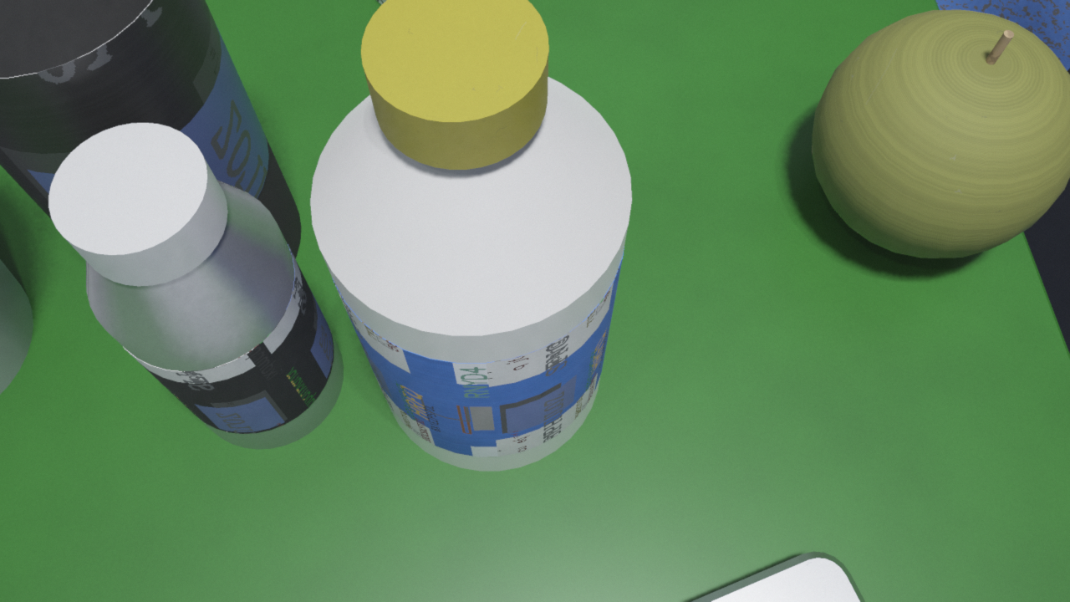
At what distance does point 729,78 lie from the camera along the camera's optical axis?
317mm

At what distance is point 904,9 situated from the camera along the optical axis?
0.331 m

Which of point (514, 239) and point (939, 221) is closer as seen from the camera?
point (514, 239)

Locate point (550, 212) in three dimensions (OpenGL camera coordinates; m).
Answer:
(0.003, 0.016, -0.164)

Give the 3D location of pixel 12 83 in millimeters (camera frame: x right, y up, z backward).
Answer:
(-100, 42, -174)

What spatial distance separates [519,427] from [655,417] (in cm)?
5.5

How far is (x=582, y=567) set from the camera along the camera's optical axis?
0.246 m

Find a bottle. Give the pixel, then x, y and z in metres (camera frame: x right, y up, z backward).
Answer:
(197, 285), at (-0.069, 0.003, -0.186)

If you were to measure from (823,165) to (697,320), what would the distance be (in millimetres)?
58

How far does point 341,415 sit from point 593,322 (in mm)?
102

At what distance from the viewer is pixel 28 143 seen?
0.191 metres

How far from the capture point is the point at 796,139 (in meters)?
0.306

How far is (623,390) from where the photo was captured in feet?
0.878

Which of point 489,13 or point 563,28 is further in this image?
point 563,28

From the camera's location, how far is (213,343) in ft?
0.642

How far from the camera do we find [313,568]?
24.6cm

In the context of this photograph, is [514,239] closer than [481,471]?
Yes

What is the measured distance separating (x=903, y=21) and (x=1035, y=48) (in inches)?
1.37
